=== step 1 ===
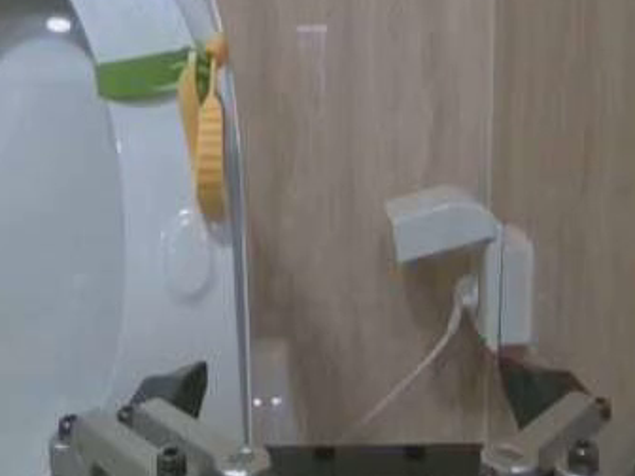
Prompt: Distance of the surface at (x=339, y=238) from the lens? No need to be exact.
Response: ~31 in

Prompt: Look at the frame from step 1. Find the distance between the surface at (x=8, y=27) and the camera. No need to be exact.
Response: ~20 in

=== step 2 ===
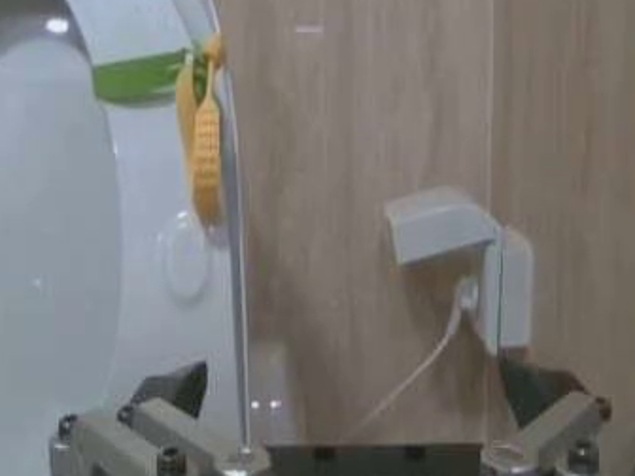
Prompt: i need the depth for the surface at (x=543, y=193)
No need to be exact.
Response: ~28 in

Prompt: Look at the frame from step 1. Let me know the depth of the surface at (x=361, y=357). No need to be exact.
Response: ~32 in

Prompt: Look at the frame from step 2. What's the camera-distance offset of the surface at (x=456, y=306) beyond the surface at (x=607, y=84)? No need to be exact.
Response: ~8 in

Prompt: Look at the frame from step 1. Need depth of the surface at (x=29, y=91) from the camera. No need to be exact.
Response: ~20 in

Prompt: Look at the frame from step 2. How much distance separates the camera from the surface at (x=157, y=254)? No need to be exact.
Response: ~17 in

